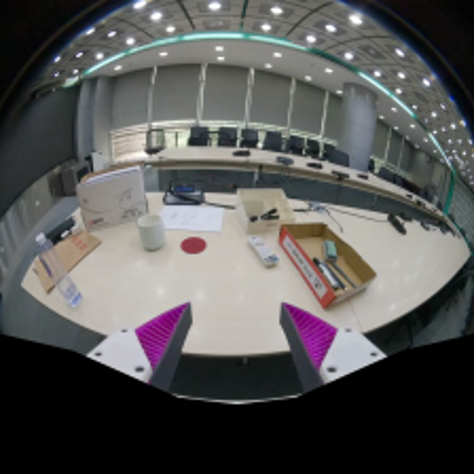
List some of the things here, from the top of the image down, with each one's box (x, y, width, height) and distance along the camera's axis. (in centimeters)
black office chair: [218, 127, 19, 19], 438.3 cm
black office chair: [188, 127, 21, 19], 420.4 cm
black office chair: [239, 129, 19, 19], 474.0 cm
black office chair: [144, 129, 21, 28], 420.8 cm
black office chair: [262, 131, 19, 21], 464.9 cm
black office chair: [288, 135, 17, 19], 497.0 cm
black office chair: [305, 140, 15, 19], 521.7 cm
black office chair: [324, 144, 12, 15], 521.5 cm
black office chair: [328, 148, 21, 19], 303.9 cm
black office chair: [379, 167, 15, 17], 303.6 cm
white paper sheet: [161, 205, 63, 28], 77.9 cm
white cup: [138, 214, 27, 36], 53.9 cm
red cardboard box: [279, 224, 98, 83], 70.5 cm
white remote control: [248, 237, 31, 30], 58.1 cm
red round coaster: [180, 237, 27, 17], 64.1 cm

